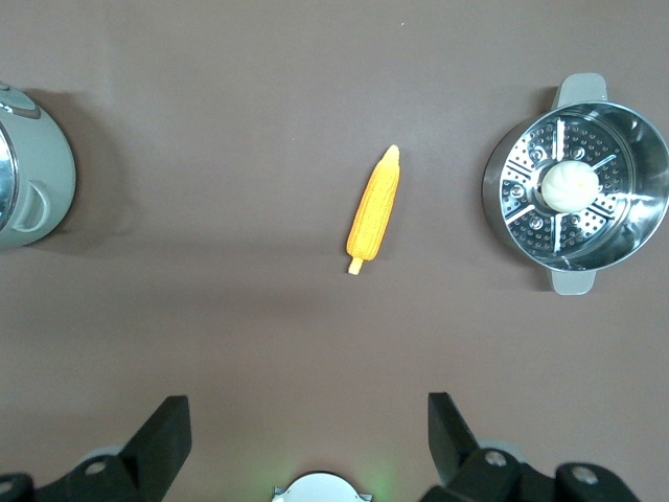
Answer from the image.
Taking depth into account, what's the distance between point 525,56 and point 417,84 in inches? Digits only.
6.5
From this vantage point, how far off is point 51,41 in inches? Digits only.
24.5
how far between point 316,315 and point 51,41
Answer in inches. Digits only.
23.6
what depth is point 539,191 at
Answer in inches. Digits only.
24.9
